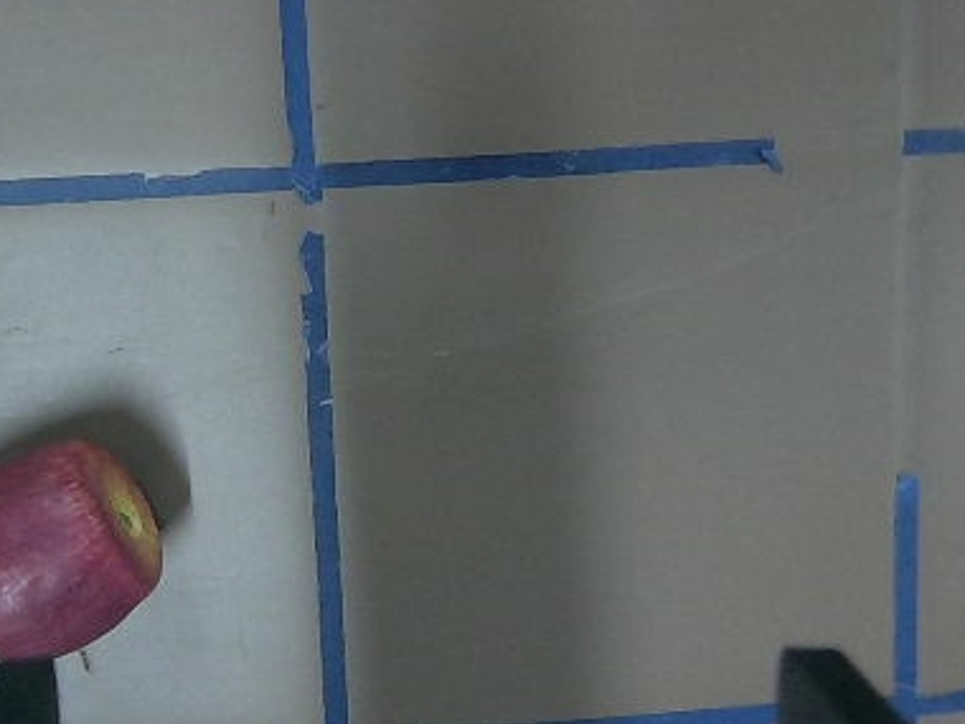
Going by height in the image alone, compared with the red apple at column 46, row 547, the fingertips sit lower.
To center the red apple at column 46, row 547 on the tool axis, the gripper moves 11 centimeters to the left and 7 centimeters down.
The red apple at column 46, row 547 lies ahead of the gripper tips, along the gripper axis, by 26 centimeters.
